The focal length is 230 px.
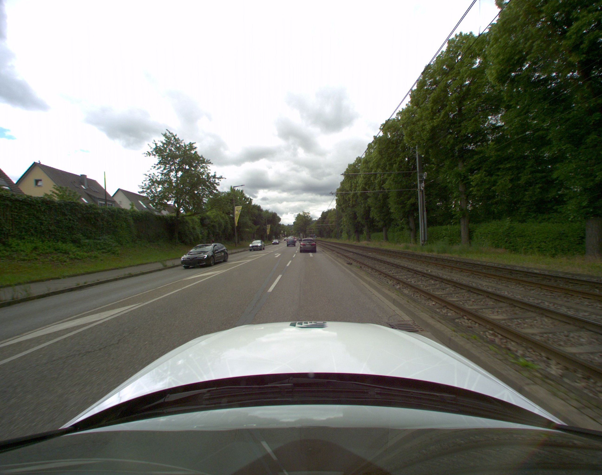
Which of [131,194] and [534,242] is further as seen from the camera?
[131,194]

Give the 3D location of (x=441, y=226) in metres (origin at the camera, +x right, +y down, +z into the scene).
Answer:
(13.09, -0.92, 21.66)

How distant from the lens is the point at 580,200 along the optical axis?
32.0 feet

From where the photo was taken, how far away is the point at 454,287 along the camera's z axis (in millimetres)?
7012

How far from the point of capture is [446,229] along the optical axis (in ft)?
66.5

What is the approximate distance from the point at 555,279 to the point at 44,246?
23588mm

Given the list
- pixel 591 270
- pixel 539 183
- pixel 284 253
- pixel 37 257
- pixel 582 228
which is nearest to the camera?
pixel 591 270

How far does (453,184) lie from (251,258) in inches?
717

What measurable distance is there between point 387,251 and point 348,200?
25.5 metres

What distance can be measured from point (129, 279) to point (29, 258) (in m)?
5.83

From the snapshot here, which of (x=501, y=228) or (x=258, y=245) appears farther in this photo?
(x=258, y=245)

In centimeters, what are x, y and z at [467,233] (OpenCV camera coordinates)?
(1235, -23, 1718)

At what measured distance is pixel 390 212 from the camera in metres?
31.7

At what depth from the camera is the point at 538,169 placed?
44.8 feet

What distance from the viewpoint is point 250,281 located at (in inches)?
316

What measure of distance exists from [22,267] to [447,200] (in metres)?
31.5

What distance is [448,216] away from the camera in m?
22.3

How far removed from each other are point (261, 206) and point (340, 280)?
6987cm

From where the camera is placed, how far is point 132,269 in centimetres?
1315

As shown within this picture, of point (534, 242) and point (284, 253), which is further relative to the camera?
point (284, 253)

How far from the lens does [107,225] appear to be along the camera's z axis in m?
17.5

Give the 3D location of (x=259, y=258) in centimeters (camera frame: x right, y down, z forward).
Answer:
(-361, 174, 1795)

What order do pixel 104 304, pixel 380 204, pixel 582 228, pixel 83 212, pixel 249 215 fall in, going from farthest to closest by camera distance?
1. pixel 249 215
2. pixel 380 204
3. pixel 83 212
4. pixel 582 228
5. pixel 104 304
